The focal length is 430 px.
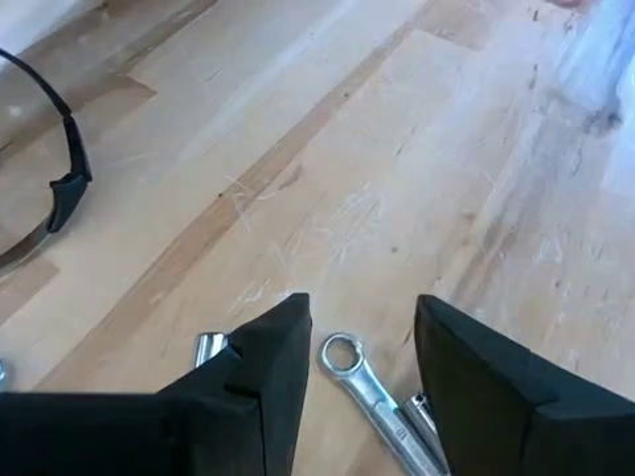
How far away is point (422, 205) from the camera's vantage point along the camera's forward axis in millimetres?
197

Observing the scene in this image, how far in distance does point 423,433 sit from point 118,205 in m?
0.15

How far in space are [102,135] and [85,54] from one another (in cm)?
6.9

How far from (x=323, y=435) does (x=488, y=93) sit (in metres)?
0.20

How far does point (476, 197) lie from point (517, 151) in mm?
41

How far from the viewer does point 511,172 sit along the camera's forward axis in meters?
0.21

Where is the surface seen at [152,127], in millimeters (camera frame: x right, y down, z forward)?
(-83, -55, 213)

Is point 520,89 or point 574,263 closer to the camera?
point 574,263

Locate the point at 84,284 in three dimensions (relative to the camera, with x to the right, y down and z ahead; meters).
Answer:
(-0.092, 0.019, 0.166)

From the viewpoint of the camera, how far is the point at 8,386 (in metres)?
0.14

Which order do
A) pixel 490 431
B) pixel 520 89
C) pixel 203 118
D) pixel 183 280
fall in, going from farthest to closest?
pixel 520 89 > pixel 203 118 > pixel 183 280 > pixel 490 431

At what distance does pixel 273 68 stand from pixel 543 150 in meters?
0.15

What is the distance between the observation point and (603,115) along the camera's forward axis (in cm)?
23.9

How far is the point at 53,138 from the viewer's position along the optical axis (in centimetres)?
20.6

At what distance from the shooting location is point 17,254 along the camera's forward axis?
170 mm

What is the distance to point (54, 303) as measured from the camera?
161 mm

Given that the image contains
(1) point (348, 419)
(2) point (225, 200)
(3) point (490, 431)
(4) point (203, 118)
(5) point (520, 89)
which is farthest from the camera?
(5) point (520, 89)

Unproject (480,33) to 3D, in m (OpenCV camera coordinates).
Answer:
(0.104, -0.130, 0.272)

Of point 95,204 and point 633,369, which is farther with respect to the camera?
point 95,204

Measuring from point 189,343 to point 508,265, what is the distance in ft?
0.44

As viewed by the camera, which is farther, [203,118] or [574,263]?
[203,118]

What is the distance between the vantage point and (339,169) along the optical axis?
20.6 centimetres

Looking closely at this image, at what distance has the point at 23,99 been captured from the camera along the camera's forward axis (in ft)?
0.72
